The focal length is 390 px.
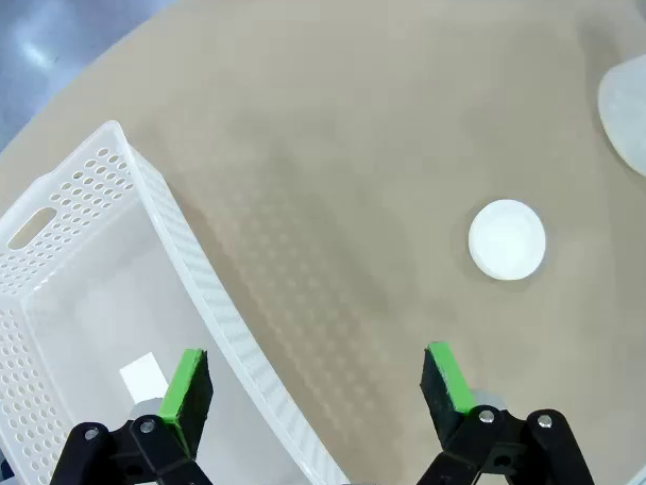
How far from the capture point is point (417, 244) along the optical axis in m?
0.251

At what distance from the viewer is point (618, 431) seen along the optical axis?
0.699 feet

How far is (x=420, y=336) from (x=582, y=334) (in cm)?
12.6

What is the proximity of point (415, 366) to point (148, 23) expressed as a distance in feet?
1.236

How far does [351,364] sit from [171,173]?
19.0 centimetres

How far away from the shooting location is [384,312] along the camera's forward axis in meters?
0.246

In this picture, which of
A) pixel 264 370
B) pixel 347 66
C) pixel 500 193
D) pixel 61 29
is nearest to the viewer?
pixel 264 370

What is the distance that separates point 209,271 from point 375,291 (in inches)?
4.33

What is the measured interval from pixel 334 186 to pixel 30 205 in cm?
21.1

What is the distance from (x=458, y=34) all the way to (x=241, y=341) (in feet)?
0.933

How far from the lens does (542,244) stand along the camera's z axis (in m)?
0.237

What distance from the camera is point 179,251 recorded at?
0.209 metres

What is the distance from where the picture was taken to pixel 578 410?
221mm

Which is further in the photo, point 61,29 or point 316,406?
point 61,29

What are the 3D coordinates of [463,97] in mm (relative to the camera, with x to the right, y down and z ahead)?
(106, -109, 263)

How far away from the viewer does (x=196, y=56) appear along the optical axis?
0.948 ft

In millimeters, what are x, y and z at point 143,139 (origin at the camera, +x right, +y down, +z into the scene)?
(-145, -83, 282)

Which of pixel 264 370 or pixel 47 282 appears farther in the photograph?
pixel 47 282

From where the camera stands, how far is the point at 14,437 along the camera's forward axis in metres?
0.192

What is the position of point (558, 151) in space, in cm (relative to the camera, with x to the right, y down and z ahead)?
(17.9, -7.0, 25.0)

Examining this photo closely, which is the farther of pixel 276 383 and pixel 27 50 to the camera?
pixel 27 50

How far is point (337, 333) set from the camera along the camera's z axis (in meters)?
0.247

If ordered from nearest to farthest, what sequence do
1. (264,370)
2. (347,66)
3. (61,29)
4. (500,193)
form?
(264,370) → (500,193) → (347,66) → (61,29)
